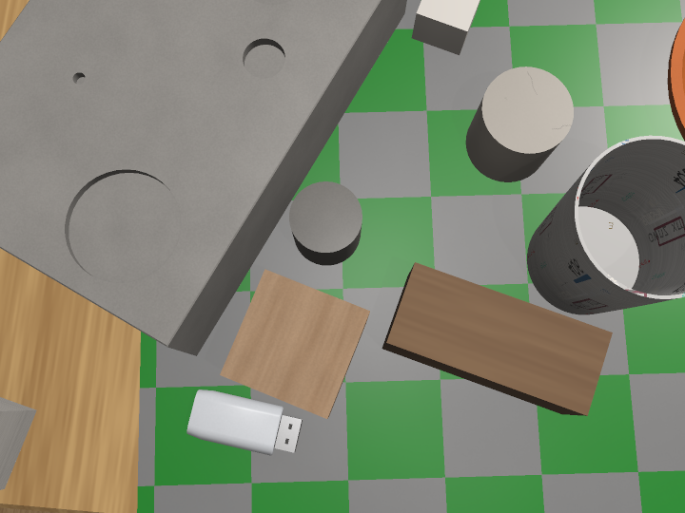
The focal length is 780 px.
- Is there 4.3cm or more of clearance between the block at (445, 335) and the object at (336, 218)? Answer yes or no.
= no
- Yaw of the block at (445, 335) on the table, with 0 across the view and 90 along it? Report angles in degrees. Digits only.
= 20
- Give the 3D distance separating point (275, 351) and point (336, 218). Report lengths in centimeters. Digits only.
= 6.2
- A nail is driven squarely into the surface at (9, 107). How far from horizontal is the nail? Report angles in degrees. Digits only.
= 90
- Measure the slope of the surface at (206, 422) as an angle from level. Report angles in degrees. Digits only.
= 1
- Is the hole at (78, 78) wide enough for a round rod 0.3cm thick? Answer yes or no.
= yes
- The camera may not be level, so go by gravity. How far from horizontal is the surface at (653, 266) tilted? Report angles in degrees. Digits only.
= 87
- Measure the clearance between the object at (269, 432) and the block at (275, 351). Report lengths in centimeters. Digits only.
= 0.3
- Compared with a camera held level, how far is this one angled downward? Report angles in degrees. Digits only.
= 79
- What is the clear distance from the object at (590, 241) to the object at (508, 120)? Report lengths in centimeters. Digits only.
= 1.8
